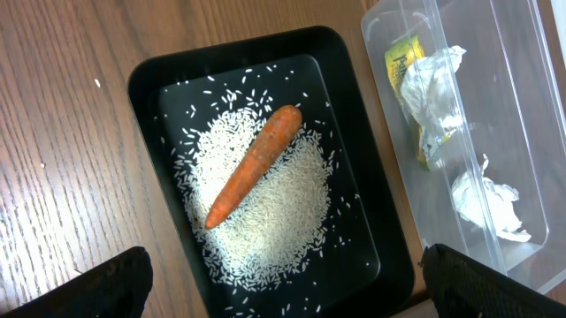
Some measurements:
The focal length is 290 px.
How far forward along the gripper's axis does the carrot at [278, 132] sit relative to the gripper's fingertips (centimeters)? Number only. 16.3
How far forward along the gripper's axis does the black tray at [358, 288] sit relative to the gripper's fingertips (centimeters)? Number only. 13.9
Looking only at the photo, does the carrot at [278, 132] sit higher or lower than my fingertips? higher
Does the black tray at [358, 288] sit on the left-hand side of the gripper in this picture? no
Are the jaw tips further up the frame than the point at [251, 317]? yes
